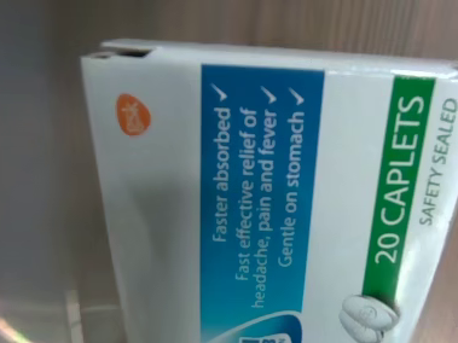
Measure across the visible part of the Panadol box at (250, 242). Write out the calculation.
True size ≈ 4.8 cm
Endpoints: (109, 234), (440, 253)
Size in the image = √((440 - 109)² + (253 - 234)²) = 332 px
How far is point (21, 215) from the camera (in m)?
0.140
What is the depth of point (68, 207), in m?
0.139
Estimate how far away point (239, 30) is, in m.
0.118
